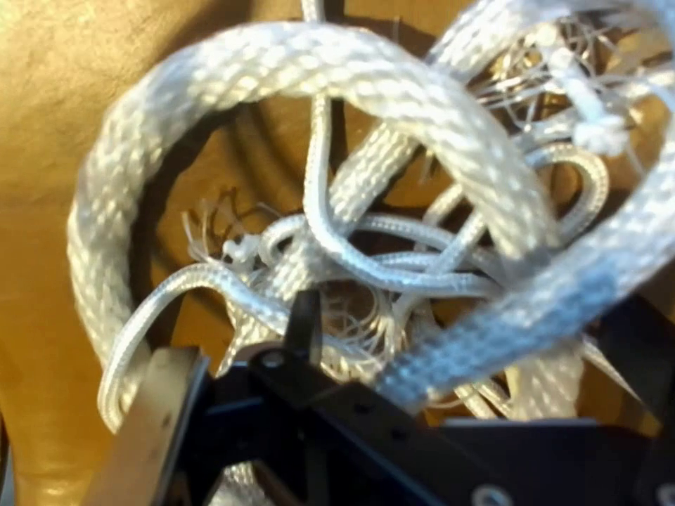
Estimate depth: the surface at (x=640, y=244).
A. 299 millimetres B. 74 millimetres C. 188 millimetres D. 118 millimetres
D
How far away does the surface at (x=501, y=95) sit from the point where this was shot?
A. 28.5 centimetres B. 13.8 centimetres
B
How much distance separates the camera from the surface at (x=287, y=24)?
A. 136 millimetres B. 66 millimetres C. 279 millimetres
A
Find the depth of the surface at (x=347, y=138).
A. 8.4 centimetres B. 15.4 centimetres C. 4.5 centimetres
B
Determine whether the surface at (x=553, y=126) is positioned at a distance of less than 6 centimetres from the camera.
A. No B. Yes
A
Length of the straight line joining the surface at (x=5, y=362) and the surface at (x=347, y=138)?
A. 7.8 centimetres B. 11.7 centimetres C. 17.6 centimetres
C
